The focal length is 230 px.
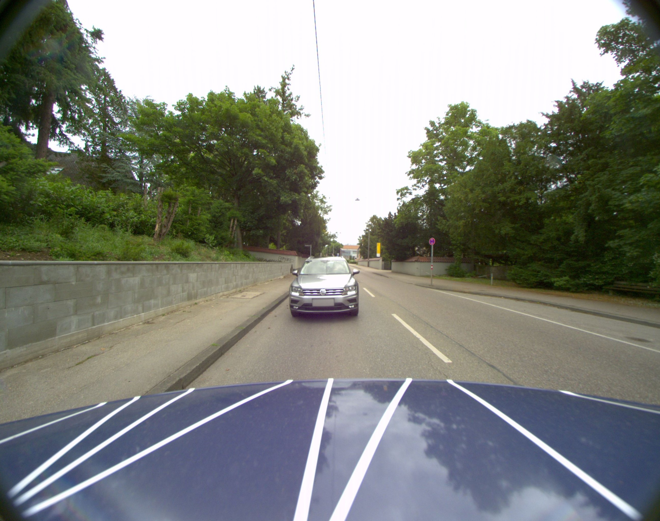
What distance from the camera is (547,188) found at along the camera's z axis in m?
13.2

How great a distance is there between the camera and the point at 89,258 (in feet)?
15.7

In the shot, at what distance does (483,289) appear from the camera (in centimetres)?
1352

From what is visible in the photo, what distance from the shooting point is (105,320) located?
4.01 meters

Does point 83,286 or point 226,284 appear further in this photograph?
point 226,284

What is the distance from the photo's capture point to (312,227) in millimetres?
26106

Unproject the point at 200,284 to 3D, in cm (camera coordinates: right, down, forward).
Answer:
(-389, 62, 691)

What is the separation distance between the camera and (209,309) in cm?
673

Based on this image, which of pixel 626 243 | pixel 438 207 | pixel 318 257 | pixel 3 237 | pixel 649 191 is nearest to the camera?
pixel 3 237

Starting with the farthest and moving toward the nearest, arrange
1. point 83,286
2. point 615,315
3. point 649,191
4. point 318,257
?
point 318,257
point 615,315
point 649,191
point 83,286

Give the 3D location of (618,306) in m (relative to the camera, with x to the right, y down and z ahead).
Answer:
(10.94, 1.65, 8.82)

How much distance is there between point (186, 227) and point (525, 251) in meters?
18.3

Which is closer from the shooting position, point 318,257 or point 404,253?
point 404,253

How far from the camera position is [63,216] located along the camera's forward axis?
6.24 meters

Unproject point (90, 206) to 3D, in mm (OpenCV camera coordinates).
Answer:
(-7507, -1748, 7214)

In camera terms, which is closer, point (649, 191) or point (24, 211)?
point (24, 211)

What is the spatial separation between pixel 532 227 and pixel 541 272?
2724 millimetres

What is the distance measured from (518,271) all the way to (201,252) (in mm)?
17526

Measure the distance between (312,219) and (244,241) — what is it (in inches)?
310

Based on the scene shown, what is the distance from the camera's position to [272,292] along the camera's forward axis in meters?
10.8

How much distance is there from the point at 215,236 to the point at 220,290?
5.89m

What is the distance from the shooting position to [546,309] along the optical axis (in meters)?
8.53

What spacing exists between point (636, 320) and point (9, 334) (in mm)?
13513
